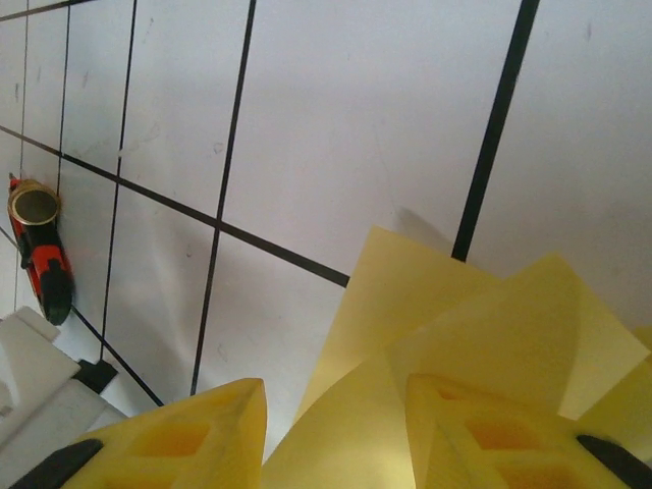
**does the spot at pixel (555, 191) sit further than 50 millimetres away from the lens**
yep

**Which would the camera see as farther away: the spot at pixel (48, 253) or the spot at pixel (406, 341)? Answer in a sentence.**
I think the spot at pixel (48, 253).

**What is the true 3D distance from the spot at pixel (555, 191) to the spot at pixel (430, 149), in mm? Answer in a sentence.**
That's roughly 32 millimetres.

**Let me know the depth of the spot at pixel (305, 213). Report lengths in mm. Tell me briefly.**
Maybe 133 millimetres.

**Compute the depth of the spot at pixel (525, 148) in camera coordinates. Report lengths in mm. Tell me briefly.**
89 millimetres or so.

